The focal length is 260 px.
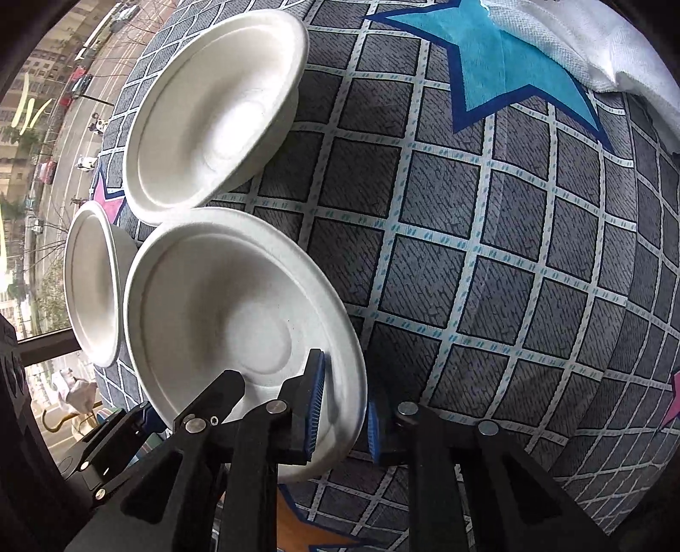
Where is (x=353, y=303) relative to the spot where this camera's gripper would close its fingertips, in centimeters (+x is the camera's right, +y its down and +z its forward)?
(0.6, -2.8, 1.3)

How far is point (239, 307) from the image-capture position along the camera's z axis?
147 millimetres

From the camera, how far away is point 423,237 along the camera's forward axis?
129mm

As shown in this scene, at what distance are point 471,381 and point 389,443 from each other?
0.281 ft

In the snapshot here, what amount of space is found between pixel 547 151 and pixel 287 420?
0.186m

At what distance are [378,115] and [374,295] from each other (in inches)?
4.09

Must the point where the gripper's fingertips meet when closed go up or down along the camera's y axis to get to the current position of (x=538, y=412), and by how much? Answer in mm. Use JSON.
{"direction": "down", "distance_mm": 43}

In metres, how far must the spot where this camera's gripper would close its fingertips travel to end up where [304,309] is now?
0.033

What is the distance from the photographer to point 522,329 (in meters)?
0.119

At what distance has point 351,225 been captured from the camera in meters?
0.138

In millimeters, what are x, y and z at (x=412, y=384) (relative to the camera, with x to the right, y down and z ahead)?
(41, 55, 139)

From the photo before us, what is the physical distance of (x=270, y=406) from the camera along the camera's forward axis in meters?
0.079

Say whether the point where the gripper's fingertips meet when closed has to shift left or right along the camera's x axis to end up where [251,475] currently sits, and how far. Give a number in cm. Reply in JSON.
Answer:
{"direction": "left", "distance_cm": 2.3}

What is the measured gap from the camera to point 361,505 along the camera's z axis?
15.7 cm

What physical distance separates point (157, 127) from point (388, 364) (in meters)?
0.232

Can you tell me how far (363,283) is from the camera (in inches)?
5.51

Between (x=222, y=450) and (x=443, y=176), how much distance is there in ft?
0.503

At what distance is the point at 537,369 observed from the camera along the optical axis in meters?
0.118

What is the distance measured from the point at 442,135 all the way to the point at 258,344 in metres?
0.160

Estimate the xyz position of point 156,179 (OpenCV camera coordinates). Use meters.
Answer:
(-0.127, -0.075, 0.137)

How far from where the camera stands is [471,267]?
0.407ft

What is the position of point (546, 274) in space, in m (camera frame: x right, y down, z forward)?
(0.113, -0.008, 0.112)
